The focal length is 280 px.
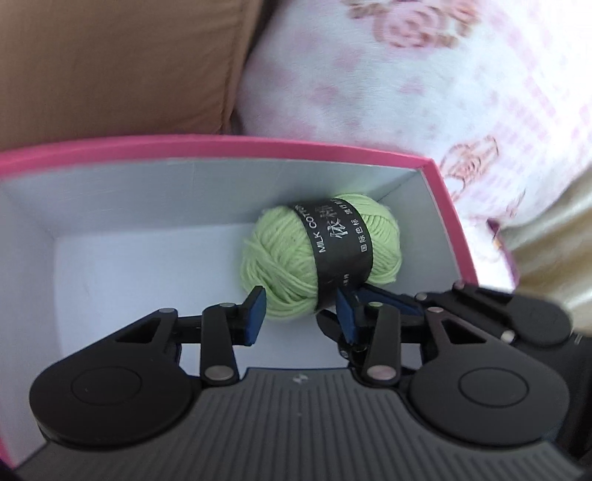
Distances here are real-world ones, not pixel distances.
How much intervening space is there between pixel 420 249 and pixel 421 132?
0.282ft

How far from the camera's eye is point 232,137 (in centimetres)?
11.7

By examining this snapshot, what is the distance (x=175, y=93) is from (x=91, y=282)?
0.143m

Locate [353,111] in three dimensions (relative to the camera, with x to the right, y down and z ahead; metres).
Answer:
(0.032, -0.069, 0.151)

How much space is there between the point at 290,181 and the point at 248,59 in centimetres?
8.3

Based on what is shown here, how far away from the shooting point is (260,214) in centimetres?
20.0

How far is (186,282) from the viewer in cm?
18.3

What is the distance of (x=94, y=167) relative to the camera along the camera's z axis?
98 millimetres

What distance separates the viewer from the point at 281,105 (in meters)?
0.153

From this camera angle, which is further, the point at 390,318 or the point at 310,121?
the point at 310,121

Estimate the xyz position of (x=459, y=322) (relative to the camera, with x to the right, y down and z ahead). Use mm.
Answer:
(56, 33, 81)

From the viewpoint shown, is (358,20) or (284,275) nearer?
(358,20)

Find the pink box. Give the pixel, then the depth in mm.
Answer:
(222, 146), 117 mm

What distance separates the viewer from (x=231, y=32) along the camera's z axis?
98 millimetres

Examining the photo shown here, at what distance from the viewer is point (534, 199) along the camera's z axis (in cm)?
32.2

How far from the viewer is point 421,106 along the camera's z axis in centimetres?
14.7

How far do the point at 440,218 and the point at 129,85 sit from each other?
0.200m

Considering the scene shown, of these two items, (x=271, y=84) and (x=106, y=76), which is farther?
(x=271, y=84)
